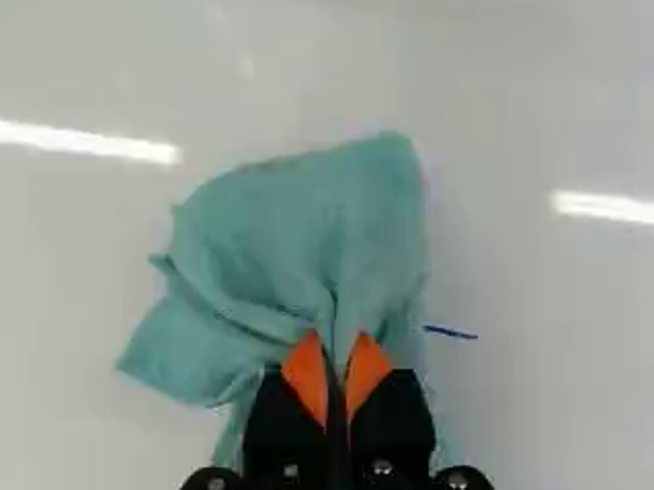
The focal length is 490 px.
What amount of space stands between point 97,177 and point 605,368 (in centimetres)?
27.6

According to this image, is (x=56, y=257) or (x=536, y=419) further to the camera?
(x=56, y=257)

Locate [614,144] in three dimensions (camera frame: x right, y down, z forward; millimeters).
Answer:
(153, -53, 262)

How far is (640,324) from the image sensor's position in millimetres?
234

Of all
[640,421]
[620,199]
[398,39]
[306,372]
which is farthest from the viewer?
[398,39]

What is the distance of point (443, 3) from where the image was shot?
29.1 centimetres

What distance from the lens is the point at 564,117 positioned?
0.267 meters

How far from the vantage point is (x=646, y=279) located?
9.47 inches

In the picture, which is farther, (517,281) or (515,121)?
(515,121)

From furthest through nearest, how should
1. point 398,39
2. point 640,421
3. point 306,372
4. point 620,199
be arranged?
point 398,39
point 620,199
point 640,421
point 306,372

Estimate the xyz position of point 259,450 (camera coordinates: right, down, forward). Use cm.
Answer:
(-1.7, 5.2, 12.2)

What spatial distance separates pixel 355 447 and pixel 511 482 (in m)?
0.129

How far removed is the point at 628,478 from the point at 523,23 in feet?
0.798

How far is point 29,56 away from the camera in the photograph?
289 mm

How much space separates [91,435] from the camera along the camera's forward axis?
22.9 cm

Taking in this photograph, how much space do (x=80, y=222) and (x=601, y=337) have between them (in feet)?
0.883

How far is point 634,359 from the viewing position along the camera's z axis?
229 millimetres

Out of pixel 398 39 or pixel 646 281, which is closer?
pixel 646 281

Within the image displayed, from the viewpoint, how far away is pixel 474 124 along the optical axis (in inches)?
10.58

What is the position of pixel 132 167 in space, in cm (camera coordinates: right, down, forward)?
(-10.5, -4.2, 26.8)

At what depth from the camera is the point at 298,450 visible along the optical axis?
0.405 ft

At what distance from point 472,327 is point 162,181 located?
17.7cm

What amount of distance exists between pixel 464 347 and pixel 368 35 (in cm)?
18.2
